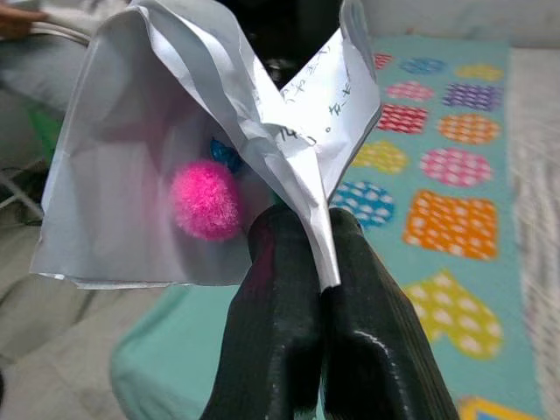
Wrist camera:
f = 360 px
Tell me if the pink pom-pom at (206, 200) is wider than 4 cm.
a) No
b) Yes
a) No
